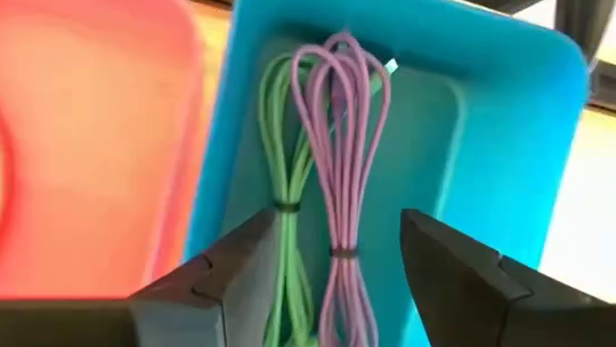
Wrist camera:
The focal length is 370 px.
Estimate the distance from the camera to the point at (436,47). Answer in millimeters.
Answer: 159
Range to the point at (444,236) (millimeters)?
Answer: 85
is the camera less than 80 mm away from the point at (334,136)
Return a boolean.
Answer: false
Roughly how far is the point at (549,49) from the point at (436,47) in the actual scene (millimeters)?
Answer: 43
